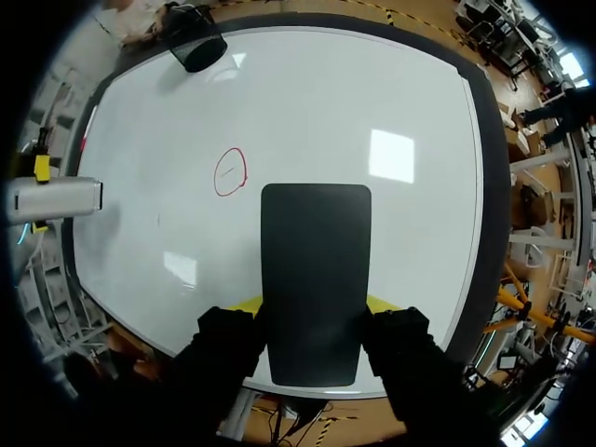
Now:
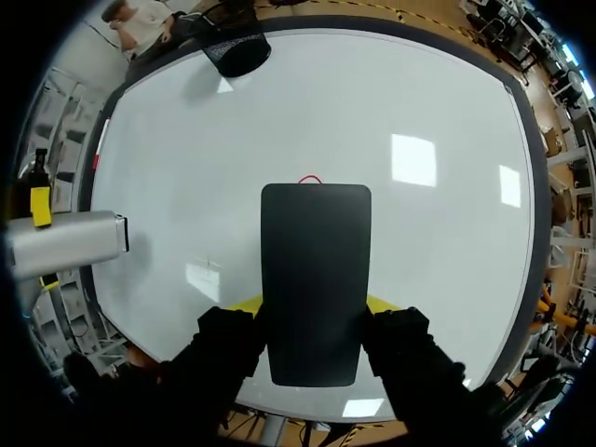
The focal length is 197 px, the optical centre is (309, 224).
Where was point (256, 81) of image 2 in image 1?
[208, 76]
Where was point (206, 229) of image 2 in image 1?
[159, 194]
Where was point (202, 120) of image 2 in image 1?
[166, 109]
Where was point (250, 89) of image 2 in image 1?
[203, 83]
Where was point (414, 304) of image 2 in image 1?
hidden
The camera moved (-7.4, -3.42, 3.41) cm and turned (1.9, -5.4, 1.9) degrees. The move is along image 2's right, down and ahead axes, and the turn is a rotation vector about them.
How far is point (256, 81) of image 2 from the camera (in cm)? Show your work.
In image 1: (208, 76)
Lens distortion: too large to triangulate
Depth ≈ 19.4 cm
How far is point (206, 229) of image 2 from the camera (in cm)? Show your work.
In image 1: (159, 194)
Lens distortion: too large to triangulate
Depth ≈ 20.0 cm
